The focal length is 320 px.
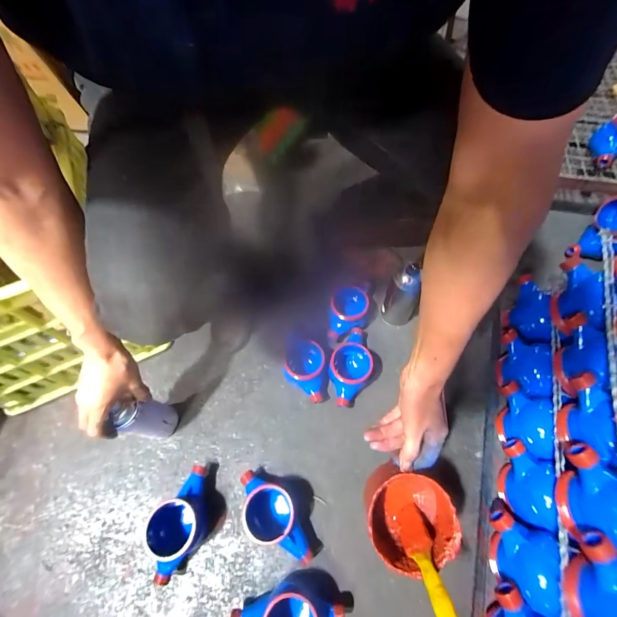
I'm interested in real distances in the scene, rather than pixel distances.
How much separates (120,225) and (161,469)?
48.9 centimetres

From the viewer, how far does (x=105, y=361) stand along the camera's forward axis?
1.411 ft

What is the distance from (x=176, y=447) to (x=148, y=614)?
236 millimetres

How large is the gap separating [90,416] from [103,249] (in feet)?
0.92

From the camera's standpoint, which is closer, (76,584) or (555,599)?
(555,599)

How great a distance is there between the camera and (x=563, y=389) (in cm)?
42.5

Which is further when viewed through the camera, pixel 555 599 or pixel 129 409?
pixel 129 409

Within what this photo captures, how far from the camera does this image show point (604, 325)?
0.39 metres

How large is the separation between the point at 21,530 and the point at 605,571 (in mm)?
820

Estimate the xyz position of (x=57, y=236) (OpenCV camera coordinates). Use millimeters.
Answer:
(-259, -74, 333)

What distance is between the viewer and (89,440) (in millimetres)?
626

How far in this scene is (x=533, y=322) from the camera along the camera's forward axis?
507 mm

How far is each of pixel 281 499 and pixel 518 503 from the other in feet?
1.10

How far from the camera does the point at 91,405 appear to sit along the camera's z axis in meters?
0.44

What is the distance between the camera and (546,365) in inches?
17.69

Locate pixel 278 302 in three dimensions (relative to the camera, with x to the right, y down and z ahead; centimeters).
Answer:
(-7.2, -1.3, 76.6)

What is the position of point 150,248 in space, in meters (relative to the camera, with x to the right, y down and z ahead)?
(-0.147, -0.056, 0.301)

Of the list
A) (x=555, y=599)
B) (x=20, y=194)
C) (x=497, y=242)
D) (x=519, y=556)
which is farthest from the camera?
(x=519, y=556)

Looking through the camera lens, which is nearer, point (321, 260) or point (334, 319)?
point (334, 319)

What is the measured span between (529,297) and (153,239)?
56.7 cm

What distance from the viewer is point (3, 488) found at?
0.59 meters

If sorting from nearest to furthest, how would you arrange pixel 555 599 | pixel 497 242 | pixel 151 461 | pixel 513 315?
pixel 497 242, pixel 555 599, pixel 513 315, pixel 151 461

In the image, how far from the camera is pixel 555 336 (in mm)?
466
